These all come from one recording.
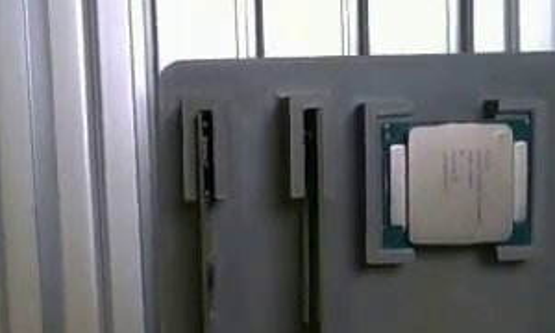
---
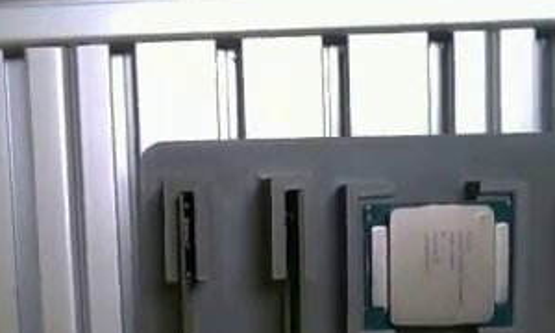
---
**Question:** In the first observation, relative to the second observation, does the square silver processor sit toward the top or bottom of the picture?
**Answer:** top

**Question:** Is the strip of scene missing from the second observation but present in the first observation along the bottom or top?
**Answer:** bottom

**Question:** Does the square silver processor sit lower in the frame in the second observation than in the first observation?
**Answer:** yes

